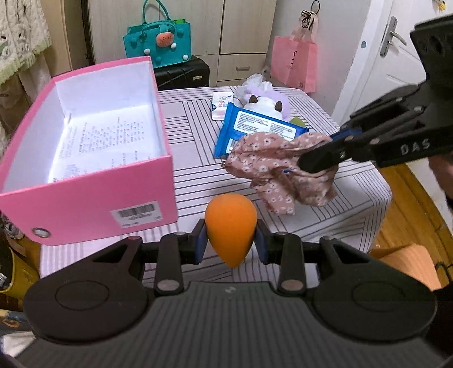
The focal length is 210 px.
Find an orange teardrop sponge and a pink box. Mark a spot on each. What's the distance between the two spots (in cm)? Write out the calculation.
Orange teardrop sponge: at (230, 215), depth: about 13.9 cm
Pink box: at (95, 123), depth: about 34.6 cm
Difference across the image: about 29.2 cm
Depth difference = 34.6 - 13.9 = 20.7 cm
Total distance = sqrt(difference across the image^2 + depth difference^2) = sqrt(29.2^2 + 20.7^2) = 35.8 cm
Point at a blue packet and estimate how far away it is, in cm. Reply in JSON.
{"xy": [239, 122], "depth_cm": 30.7}
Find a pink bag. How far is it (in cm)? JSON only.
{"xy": [294, 54], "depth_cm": 92.0}
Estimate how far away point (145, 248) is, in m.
0.095
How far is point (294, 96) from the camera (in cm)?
51.4
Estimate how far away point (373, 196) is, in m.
0.308
